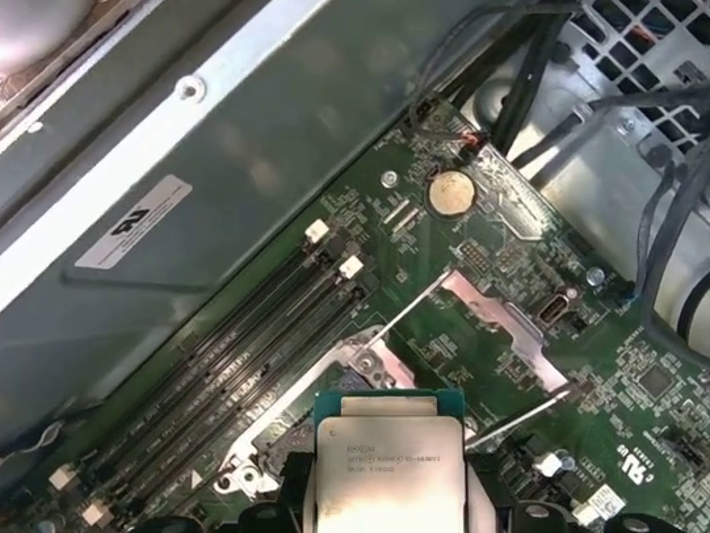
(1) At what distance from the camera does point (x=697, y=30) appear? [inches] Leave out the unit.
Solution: 7.2
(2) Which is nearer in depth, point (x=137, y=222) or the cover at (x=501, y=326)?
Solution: point (x=137, y=222)
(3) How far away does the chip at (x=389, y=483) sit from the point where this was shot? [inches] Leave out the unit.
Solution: 5.9
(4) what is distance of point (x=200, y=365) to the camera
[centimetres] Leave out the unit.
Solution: 23.1
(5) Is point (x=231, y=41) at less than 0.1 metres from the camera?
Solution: Yes.
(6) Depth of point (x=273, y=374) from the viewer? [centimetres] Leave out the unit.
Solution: 22.8
